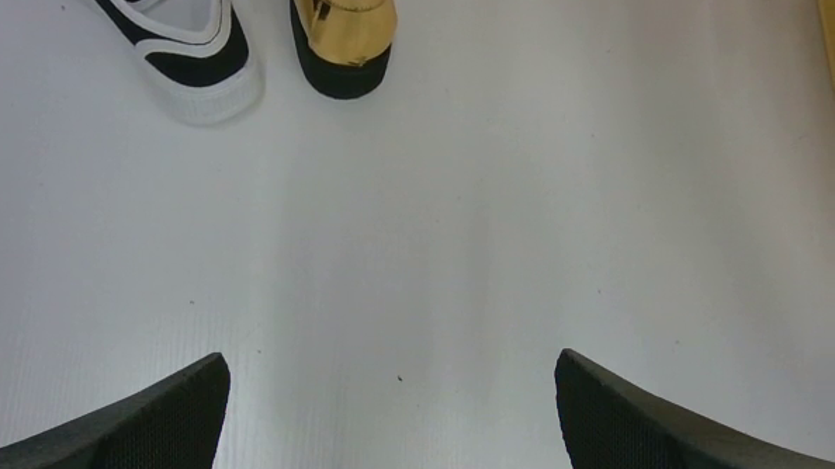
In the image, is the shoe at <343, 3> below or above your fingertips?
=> above
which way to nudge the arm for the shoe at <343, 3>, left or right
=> left
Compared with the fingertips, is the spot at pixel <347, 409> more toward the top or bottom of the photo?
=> bottom
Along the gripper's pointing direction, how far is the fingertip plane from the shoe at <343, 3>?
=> 0.290 m
